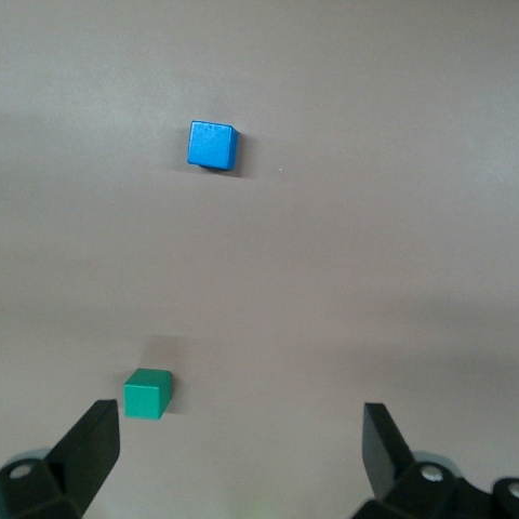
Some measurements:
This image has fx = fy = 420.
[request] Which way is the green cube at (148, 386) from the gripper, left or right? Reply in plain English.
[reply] That's left.
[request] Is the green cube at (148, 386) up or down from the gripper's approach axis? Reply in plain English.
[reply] It's down in the gripper's frame.
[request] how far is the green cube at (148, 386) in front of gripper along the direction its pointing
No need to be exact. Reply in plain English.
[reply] 376 mm along the approach axis.
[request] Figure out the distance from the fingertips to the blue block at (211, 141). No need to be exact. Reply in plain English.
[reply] Close to 385 mm.
